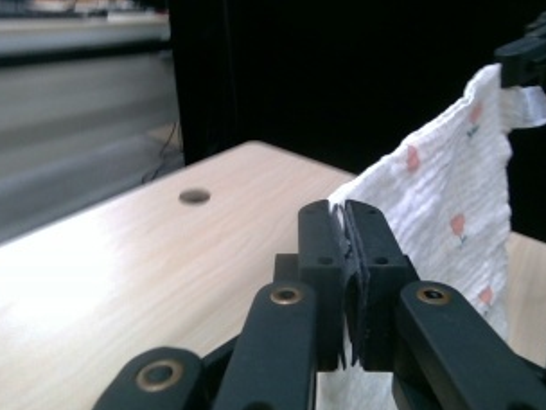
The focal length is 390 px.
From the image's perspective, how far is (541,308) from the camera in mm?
448

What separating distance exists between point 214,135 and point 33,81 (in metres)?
0.637

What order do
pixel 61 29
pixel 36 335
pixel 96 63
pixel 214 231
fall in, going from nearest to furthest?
pixel 36 335 → pixel 214 231 → pixel 61 29 → pixel 96 63

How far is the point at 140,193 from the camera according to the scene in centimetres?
63.1

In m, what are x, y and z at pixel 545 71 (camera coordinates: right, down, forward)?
(0.189, -0.093, 0.257)

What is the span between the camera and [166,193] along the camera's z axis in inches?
25.02

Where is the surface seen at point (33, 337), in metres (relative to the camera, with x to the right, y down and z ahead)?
(-0.231, 0.128, 0.390)

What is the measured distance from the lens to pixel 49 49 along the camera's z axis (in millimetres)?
1311

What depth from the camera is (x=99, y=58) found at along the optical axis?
1526 mm

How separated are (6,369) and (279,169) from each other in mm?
494

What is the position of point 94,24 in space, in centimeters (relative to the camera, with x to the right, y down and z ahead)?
(-61.1, -62.1, 138.5)

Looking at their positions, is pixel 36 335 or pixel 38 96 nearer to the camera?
pixel 36 335

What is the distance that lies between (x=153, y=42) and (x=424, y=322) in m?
1.724

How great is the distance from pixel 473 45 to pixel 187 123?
3.514ft

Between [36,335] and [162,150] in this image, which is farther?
[162,150]

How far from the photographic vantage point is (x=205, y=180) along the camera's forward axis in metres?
0.678

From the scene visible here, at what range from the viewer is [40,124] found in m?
1.448

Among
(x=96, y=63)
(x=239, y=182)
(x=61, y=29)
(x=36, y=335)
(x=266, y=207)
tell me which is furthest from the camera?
(x=96, y=63)

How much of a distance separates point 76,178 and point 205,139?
677 millimetres

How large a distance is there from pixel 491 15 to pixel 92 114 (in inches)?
56.84

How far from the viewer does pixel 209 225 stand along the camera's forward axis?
0.565 m

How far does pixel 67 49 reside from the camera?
1.360 meters

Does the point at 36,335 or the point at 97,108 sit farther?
the point at 97,108
